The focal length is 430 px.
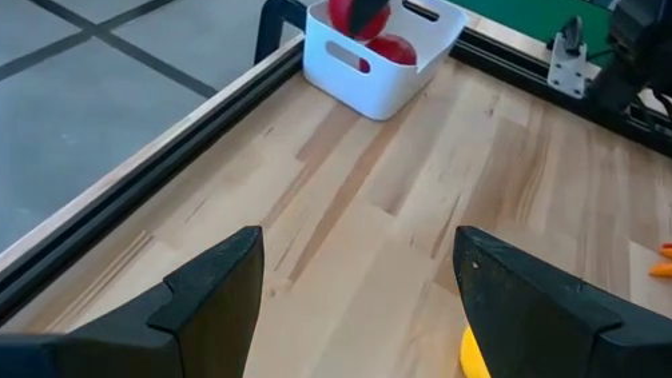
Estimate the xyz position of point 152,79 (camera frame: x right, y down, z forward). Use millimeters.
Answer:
(-760, -455, 1756)

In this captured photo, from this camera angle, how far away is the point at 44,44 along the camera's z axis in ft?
5.769

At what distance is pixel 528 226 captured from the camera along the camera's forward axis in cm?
43.5

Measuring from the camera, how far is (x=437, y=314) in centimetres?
34.7

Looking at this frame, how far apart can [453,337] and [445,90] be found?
1.110 ft

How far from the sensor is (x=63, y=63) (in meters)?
1.709

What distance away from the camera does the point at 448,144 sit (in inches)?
19.40

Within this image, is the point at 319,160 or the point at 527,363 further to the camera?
the point at 319,160

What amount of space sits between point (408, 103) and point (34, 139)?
1.436 meters

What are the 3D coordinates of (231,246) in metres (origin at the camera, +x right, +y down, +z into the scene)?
(-0.022, 0.012, 0.091)

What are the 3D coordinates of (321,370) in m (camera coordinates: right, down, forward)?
(-0.010, 0.123, 0.298)

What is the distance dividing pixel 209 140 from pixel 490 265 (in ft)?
1.168

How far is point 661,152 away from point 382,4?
440mm

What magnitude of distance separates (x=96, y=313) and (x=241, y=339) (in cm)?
25.0

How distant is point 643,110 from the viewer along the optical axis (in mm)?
594

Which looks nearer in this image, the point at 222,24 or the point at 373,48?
the point at 373,48

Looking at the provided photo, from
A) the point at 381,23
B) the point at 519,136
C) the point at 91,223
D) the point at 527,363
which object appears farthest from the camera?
the point at 519,136

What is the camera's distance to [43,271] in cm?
28.4

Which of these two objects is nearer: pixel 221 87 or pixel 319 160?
pixel 319 160

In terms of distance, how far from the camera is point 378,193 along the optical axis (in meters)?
0.419

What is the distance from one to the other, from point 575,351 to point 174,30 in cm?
226.2

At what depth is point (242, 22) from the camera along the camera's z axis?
7.211 ft

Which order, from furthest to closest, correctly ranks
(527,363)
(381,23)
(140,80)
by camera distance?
(140,80)
(381,23)
(527,363)
